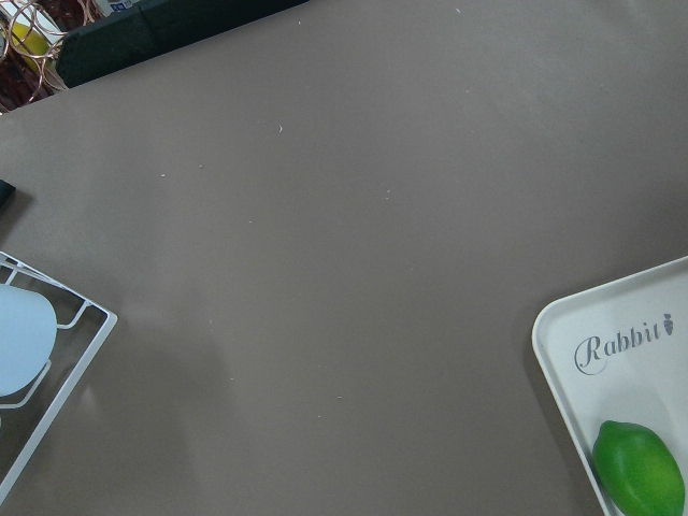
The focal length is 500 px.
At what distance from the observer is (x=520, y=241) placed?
42.8 cm

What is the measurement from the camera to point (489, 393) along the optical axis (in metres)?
0.393

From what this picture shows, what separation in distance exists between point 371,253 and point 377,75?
18.2cm

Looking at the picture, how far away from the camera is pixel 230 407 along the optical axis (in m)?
0.405

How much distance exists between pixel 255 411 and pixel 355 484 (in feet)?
0.316

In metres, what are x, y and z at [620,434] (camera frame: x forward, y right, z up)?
(0.344, 0.190, -0.120)

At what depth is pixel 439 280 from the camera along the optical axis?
1.388 ft

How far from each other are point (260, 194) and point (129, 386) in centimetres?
20.0

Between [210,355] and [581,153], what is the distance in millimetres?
370

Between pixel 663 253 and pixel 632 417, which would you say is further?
pixel 663 253

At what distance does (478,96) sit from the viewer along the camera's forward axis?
1.550 ft

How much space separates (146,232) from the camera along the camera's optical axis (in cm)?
45.7

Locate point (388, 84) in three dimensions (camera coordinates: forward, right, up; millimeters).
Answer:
(484, 43, 171)

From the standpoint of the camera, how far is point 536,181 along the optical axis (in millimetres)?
443

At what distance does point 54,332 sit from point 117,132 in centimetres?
22.7

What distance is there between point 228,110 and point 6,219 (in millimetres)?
234

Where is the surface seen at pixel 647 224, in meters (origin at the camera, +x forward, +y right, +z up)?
(0.424, 0.257, 0.031)

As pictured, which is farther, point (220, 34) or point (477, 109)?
point (220, 34)

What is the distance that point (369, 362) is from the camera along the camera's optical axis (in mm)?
407

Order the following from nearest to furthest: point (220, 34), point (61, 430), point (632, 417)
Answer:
point (632, 417)
point (61, 430)
point (220, 34)

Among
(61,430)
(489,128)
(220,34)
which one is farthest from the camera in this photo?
(220,34)

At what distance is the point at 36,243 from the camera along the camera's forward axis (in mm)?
462

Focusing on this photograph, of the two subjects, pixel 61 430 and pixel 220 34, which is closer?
pixel 61 430
